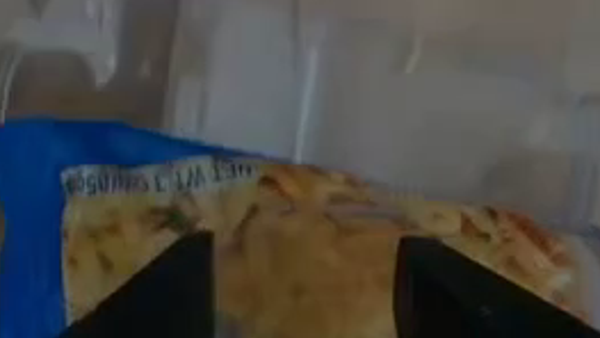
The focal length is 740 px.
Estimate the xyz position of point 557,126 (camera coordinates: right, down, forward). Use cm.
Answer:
(6.6, -1.1, 19.5)

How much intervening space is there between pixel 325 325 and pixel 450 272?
0.03 meters

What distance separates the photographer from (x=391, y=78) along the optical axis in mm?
176

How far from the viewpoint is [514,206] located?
192mm

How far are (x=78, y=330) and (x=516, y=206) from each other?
14.2cm

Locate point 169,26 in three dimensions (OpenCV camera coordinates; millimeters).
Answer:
(-28, -30, 155)

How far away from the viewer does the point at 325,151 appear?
170 mm

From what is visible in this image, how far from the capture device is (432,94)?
0.18 meters

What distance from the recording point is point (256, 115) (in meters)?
0.16

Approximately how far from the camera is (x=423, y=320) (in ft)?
0.31

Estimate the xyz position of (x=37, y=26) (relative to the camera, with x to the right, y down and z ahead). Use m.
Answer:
(-0.053, -0.029, 0.144)

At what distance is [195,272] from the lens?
90mm

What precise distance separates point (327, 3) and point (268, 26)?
15 mm

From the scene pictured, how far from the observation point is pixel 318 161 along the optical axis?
16.9cm

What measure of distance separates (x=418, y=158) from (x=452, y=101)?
0.02 meters

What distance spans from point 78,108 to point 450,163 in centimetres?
9.0

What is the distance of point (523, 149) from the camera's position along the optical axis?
0.19 m
